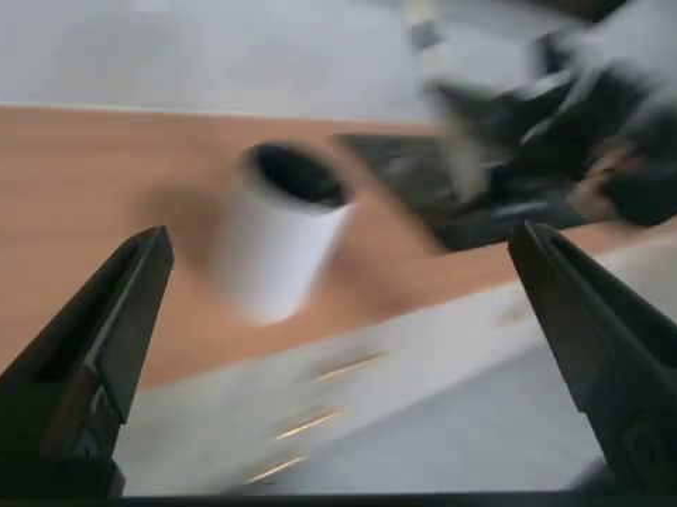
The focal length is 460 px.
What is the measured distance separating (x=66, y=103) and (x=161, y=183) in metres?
0.280

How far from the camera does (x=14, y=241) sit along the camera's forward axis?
1.858 feet

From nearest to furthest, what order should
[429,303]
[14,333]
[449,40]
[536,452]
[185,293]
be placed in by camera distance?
[14,333] < [185,293] < [429,303] < [449,40] < [536,452]

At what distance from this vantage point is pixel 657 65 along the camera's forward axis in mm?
1737

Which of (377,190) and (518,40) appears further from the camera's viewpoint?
(518,40)

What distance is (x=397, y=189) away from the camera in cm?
110.8

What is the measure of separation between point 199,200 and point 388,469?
1.111 meters

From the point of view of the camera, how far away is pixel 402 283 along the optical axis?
0.844m

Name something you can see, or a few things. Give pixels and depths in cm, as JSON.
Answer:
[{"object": "holder", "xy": [275, 231], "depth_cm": 54.3}]

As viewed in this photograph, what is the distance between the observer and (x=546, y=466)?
1.757m

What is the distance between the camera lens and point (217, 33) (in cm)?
90.9

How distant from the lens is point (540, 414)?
1918mm

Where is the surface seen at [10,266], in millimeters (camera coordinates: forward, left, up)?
(538, 406, -17)

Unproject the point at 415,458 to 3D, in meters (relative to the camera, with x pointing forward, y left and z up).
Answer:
(1.528, -0.256, -0.684)

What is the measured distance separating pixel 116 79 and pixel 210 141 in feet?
0.696

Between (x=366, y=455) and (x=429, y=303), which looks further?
(x=366, y=455)

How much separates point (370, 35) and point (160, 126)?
1.850 ft

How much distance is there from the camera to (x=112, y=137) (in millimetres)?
820
